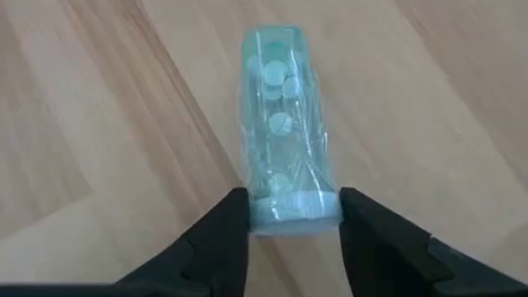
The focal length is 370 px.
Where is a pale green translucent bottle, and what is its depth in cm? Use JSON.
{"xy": [291, 188], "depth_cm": 10.3}
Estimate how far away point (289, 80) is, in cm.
11.9
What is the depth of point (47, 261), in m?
0.121
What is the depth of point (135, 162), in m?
0.131
